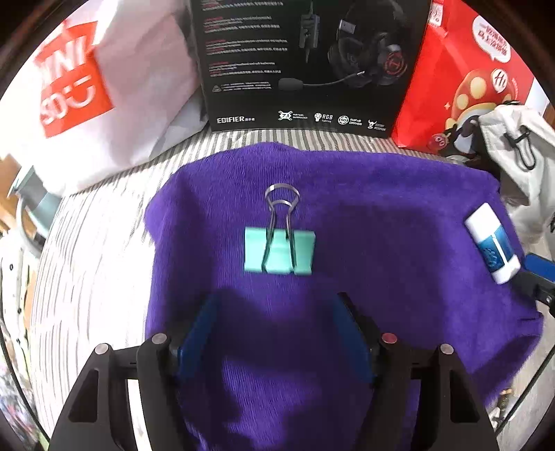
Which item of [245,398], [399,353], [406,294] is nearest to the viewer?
[399,353]

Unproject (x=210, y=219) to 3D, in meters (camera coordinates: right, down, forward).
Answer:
(-0.044, -0.014, 0.140)

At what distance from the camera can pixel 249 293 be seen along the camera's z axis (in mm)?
129

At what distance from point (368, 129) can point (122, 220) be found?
27.7 centimetres

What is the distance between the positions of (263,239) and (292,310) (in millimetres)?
47

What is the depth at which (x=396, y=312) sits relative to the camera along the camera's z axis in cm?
12.1

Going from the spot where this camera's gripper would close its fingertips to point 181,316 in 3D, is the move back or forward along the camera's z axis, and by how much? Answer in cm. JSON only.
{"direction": "back", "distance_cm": 3.0}

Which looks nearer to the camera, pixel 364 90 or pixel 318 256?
pixel 318 256

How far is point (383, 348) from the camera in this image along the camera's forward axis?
2.68 inches

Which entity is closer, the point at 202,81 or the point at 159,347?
the point at 159,347

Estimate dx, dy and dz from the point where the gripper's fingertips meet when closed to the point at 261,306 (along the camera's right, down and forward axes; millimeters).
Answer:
(-8, 5, -5)

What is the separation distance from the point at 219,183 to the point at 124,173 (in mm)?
145

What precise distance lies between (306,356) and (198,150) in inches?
8.18

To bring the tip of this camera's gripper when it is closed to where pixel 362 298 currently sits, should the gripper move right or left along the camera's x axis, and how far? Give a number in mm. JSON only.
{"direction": "right", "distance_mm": 58}

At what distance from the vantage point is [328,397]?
0.10m

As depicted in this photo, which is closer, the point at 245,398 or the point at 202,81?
the point at 245,398

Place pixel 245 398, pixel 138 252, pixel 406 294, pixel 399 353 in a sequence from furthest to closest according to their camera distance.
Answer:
1. pixel 138 252
2. pixel 406 294
3. pixel 245 398
4. pixel 399 353

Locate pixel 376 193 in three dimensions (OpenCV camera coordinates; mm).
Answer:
(84, -40, 159)

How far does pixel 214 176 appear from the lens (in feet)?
0.45

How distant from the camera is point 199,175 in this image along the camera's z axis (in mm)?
135

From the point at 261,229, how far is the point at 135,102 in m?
0.15

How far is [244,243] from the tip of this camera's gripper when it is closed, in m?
0.04

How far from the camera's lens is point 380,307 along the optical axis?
12.4cm

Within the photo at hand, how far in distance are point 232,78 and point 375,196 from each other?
0.17m

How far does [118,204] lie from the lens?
0.557 feet

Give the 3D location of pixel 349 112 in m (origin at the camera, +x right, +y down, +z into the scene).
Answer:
(0.080, -0.137, 0.188)

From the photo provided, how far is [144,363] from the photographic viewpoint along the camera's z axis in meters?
0.06
